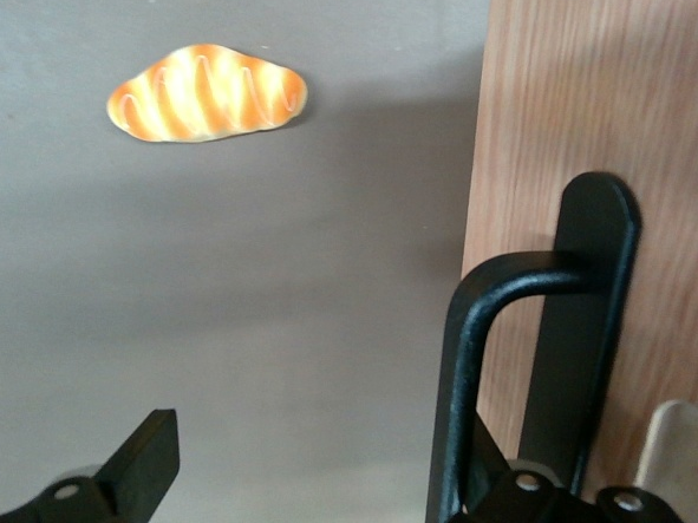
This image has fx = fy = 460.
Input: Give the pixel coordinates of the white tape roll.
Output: I don't see the white tape roll anywhere in the frame.
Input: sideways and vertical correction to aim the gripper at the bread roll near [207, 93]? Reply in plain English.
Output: 0.078 meters to the left and 0.129 meters up.
